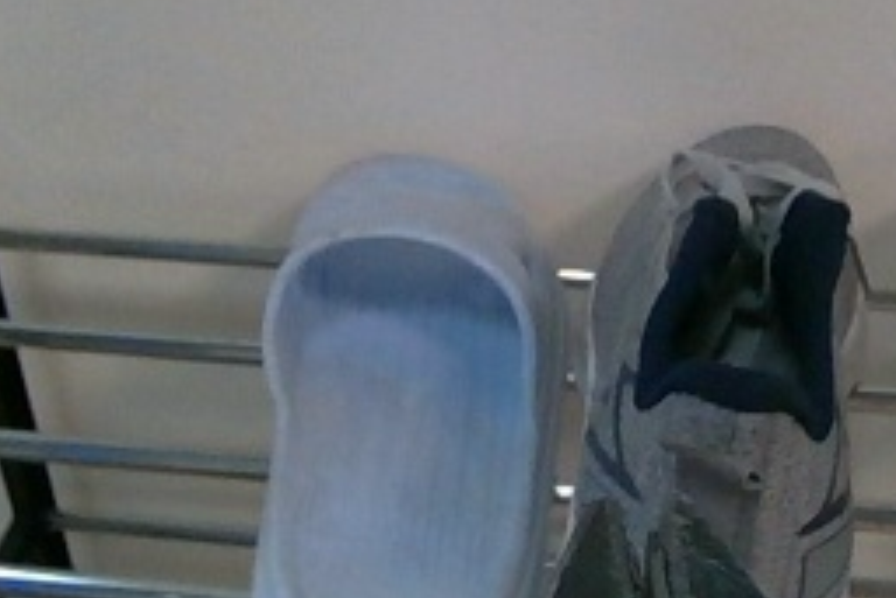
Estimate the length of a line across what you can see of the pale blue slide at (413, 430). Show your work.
Physical size ≈ 9.3 cm
Edges: (273, 425), (553, 436)
Size in pixels = √((553 − 273)² + (436 − 425)²) = 280 px
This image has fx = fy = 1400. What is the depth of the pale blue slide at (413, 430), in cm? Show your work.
Depth = focal length × physical size / size in pixels = 1400 × 9.3 / 280 = 46.5 cm
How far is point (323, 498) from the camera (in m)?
0.442
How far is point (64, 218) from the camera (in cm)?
61.3
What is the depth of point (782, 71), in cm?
54.8
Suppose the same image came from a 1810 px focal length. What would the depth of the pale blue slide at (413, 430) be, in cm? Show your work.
Depth = focal length × physical size / size in pixels = 1810 × 9.3 / 280 = 60.1 cm
